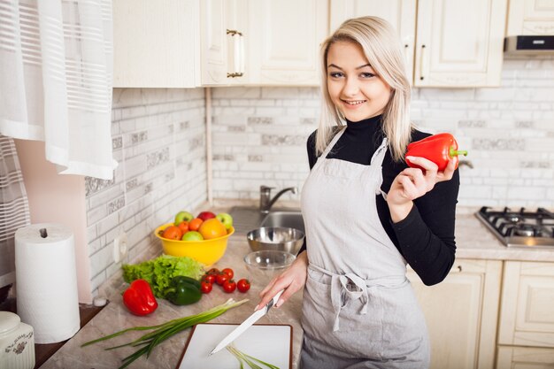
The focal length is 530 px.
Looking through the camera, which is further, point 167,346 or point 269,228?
point 269,228

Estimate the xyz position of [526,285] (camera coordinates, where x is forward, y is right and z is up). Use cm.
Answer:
(230, 109, -44)

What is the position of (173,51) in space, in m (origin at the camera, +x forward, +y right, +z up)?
(1.48, -0.29, 0.37)

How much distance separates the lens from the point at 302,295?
1.81m

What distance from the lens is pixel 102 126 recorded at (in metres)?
1.20

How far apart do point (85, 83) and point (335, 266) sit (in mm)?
847

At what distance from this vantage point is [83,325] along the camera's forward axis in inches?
60.7

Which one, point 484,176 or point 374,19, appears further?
point 484,176

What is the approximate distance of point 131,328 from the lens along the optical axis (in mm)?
1486

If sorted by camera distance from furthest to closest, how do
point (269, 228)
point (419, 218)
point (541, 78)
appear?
point (541, 78), point (269, 228), point (419, 218)

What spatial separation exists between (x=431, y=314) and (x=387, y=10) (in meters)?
1.38

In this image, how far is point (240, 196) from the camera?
3.09 metres

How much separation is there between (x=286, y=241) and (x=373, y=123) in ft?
2.90

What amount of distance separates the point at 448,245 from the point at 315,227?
379 millimetres

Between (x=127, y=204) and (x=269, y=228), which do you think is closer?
(x=127, y=204)

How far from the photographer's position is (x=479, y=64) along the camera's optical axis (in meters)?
2.39

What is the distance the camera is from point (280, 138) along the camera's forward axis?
2992mm

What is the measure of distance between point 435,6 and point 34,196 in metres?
1.83

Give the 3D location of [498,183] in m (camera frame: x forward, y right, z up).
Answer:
(2.88, 1.21, 0.00)

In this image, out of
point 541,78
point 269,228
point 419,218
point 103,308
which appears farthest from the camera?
point 541,78

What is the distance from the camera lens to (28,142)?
1.56 m

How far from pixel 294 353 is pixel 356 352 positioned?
202 millimetres

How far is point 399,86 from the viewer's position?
147 centimetres
